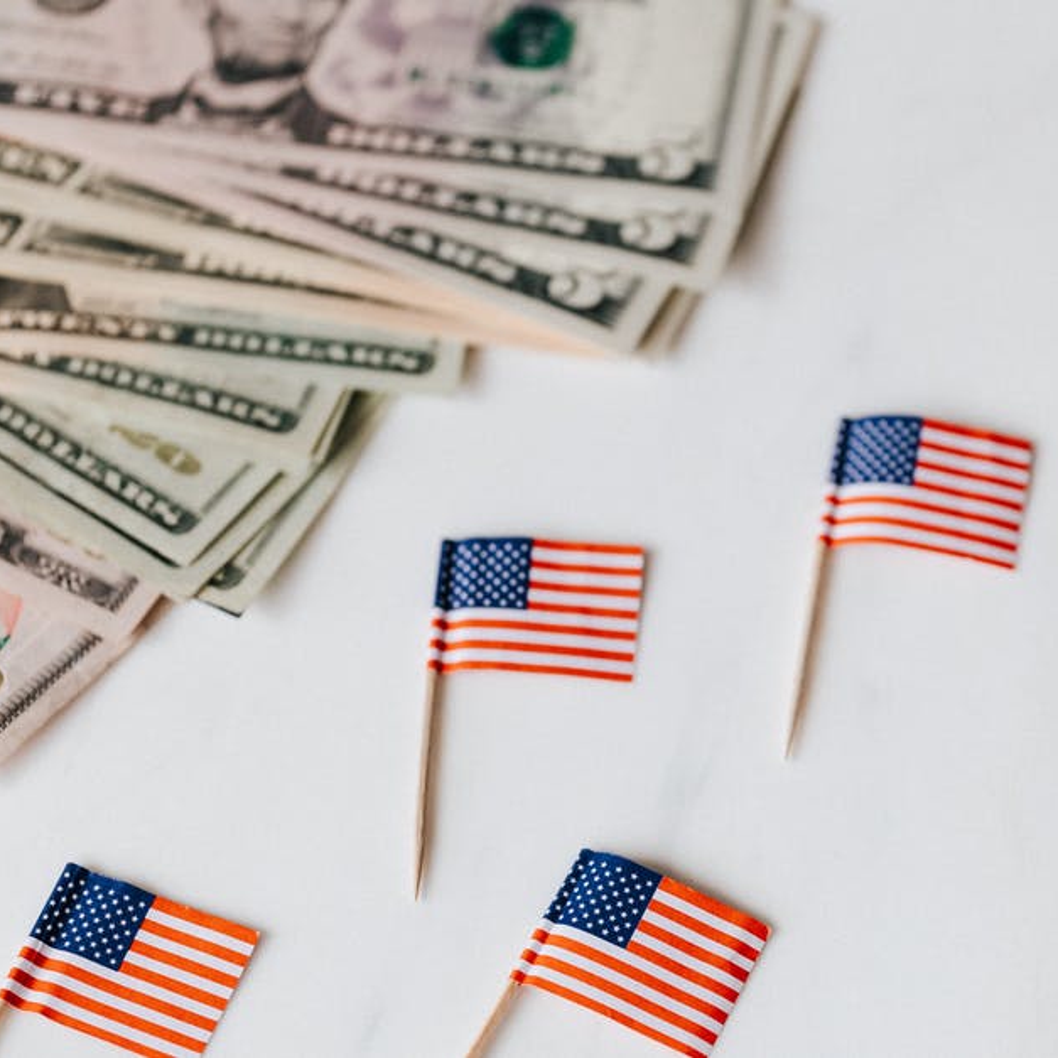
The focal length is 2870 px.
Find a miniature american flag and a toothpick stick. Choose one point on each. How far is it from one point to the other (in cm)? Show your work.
Miniature american flag: at (129, 966), depth ≈ 47.2 cm
Toothpick stick: at (426, 778), depth ≈ 47.6 cm
Offset in the image plane ≈ 5.7 cm
Depth offset = 47.6 − 47.2 = 0.4 cm
Distance = √(offset in the image plane² + depth offset²) = √(5.7² + 0.4²) = 5.7 cm
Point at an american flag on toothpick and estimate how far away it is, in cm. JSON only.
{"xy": [525, 623], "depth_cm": 48.0}
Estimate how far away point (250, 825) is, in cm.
47.8
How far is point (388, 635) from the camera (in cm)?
48.4
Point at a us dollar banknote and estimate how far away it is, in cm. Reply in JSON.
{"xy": [144, 394], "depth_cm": 48.9}
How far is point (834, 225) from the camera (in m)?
0.501
